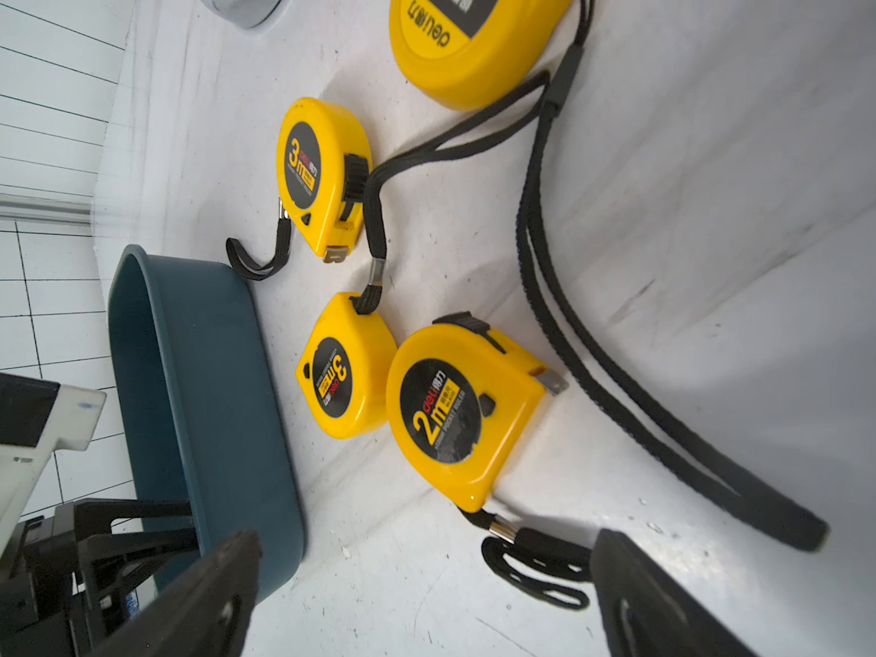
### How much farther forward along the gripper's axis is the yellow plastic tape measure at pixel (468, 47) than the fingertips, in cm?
7.0 cm

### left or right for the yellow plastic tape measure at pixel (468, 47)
right

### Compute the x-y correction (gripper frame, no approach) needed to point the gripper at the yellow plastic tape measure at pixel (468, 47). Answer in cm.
right 1.1 cm / up 10.9 cm

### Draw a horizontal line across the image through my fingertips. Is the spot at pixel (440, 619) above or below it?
below

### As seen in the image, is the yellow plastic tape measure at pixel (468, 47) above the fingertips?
yes

